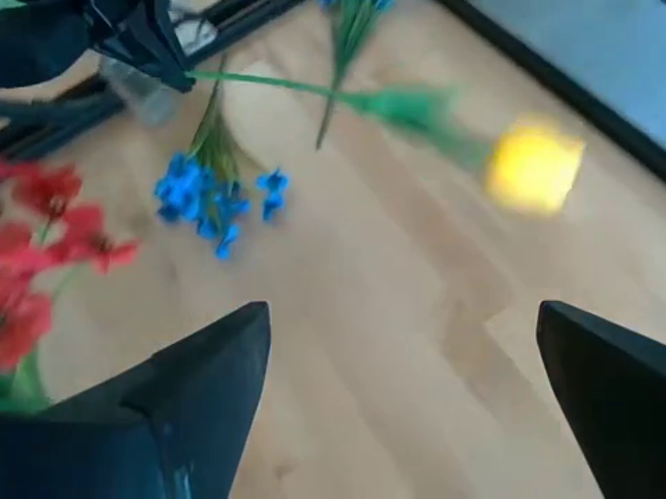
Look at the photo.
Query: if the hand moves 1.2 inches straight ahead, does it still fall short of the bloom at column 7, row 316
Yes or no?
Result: Yes
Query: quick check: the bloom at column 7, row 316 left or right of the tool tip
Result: left
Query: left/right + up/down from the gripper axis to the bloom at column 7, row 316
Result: Left 5.7 inches, down 1.2 inches
